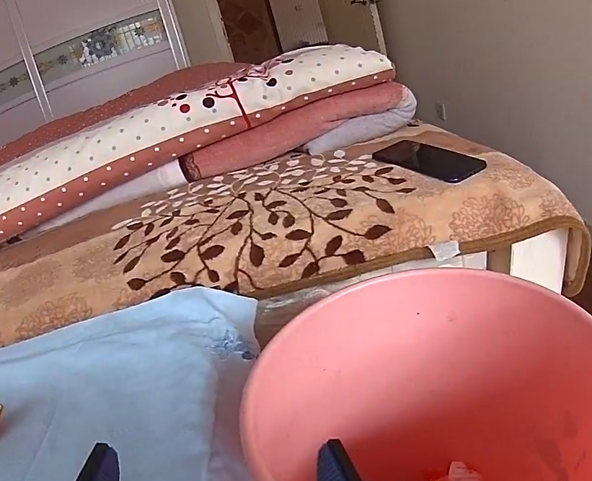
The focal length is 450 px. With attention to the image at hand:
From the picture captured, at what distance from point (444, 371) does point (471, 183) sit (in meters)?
0.256

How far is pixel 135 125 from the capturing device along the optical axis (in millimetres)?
604

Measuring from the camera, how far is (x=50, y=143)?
0.650 m

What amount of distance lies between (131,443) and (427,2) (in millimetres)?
2215

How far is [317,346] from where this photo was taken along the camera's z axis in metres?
0.289

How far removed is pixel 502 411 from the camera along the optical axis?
0.305m

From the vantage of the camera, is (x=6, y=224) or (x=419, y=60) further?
(x=419, y=60)

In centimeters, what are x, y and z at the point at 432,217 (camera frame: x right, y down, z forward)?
(14.6, -2.9, 46.4)

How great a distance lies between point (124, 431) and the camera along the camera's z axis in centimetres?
26.0

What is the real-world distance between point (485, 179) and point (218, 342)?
0.364m

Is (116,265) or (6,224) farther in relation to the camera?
(6,224)

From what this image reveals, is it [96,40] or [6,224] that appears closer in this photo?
[6,224]

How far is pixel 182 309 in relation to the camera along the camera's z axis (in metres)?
0.367

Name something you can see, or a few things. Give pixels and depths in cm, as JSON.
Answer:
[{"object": "pink bin", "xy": [441, 370], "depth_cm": 32.1}, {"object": "dark phone", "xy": [430, 161], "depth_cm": 55.5}, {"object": "bed", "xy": [297, 233], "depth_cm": 46.6}]

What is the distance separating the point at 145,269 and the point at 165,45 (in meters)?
2.298

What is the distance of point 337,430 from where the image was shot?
308 millimetres

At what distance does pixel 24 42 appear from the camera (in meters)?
2.130

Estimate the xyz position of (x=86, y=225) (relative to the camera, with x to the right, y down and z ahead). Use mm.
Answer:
(-300, -31, 596)
